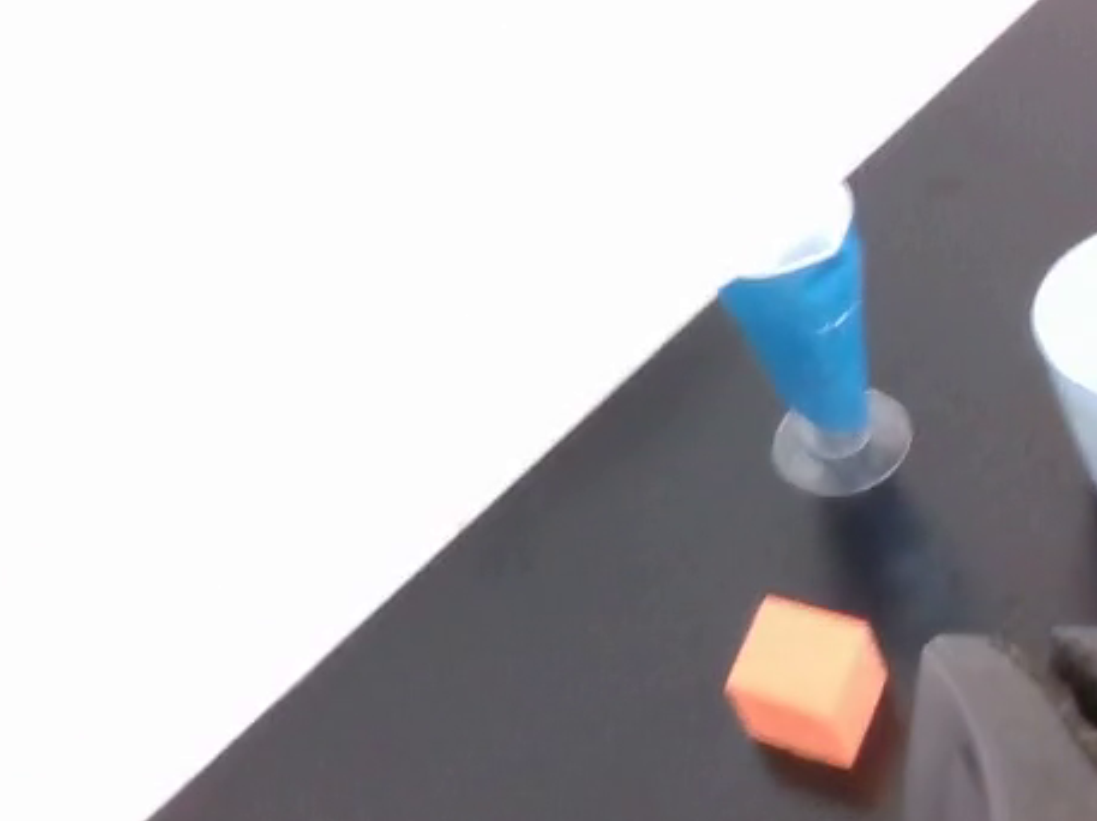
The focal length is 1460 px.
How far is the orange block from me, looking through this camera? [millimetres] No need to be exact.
483 millimeters.
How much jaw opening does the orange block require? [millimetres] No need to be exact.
49 millimeters.
